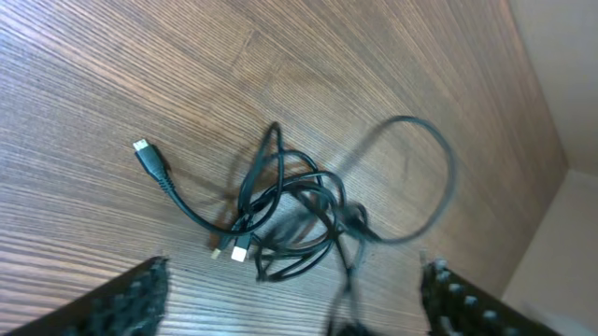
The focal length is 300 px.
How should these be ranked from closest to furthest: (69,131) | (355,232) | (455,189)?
(69,131)
(355,232)
(455,189)

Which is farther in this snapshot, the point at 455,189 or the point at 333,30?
the point at 455,189

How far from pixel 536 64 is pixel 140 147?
0.647m

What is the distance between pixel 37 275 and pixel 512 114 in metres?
0.693

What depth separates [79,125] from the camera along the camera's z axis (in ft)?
0.686

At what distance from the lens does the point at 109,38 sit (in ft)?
0.671

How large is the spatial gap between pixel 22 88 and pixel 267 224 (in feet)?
0.728

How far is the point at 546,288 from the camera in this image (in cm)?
76.4

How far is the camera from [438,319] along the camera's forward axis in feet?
0.280

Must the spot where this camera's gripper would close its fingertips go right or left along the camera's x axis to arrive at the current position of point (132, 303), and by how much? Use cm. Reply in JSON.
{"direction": "left", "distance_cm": 4.1}

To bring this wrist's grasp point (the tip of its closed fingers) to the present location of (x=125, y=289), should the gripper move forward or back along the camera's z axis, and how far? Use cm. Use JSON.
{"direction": "back", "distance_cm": 2.3}

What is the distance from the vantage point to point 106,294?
0.067m

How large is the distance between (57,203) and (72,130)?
5.4cm

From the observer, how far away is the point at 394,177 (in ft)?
1.363

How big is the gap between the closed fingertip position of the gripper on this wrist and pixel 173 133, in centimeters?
19.0

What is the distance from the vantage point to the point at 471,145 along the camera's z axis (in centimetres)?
50.2

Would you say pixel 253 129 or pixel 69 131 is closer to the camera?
pixel 69 131

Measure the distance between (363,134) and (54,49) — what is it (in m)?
0.289

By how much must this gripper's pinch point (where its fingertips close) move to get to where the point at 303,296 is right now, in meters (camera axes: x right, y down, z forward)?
(0.005, 0.128, 0.289)

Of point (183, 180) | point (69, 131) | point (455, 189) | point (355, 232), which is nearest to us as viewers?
point (69, 131)

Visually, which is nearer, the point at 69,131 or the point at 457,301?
the point at 457,301

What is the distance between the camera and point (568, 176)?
81.8cm

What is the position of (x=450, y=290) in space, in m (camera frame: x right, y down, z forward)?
(0.040, 0.032, 0.079)

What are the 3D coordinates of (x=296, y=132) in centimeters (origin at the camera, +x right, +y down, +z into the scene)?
(-0.3, -3.7, 30.9)

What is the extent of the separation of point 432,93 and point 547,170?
541 mm

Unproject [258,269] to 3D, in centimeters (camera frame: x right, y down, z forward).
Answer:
(-4.5, 11.0, 33.2)

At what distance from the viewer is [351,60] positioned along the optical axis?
0.321m
